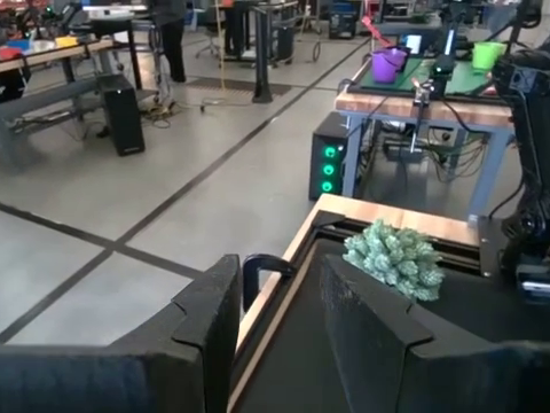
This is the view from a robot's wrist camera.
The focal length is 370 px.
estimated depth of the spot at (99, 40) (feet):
11.1
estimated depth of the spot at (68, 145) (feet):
11.3
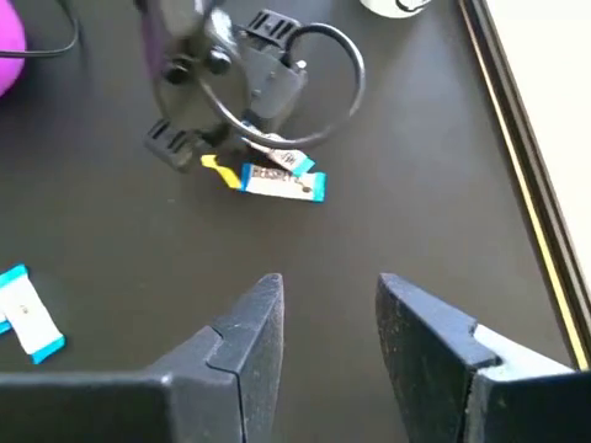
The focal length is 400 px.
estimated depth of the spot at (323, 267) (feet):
1.4
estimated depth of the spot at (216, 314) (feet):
1.4
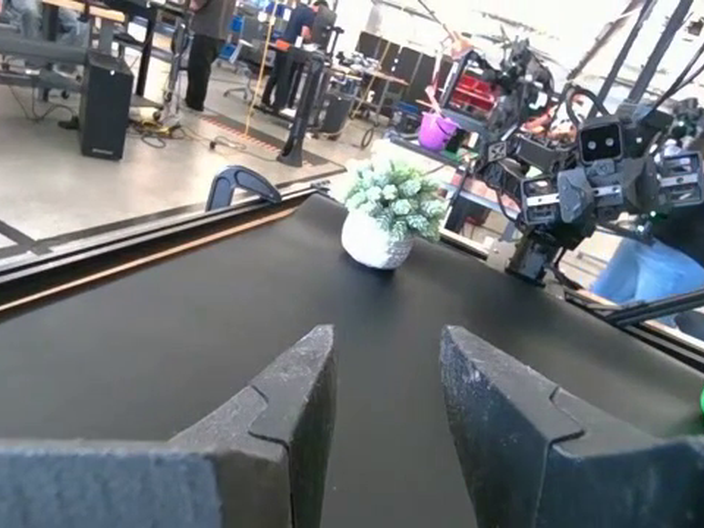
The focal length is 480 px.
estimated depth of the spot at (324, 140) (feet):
18.4
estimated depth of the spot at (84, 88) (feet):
9.8
